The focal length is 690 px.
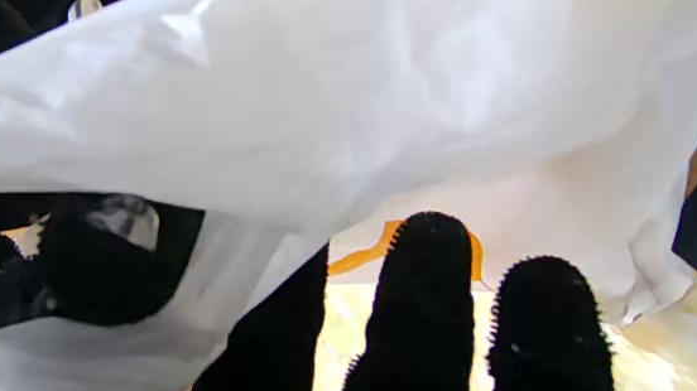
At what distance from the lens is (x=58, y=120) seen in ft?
0.275

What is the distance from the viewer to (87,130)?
0.087m

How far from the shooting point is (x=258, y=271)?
11.4 cm

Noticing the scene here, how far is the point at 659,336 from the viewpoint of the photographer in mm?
266

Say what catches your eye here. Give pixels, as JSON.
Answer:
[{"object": "film", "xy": [371, 49]}]
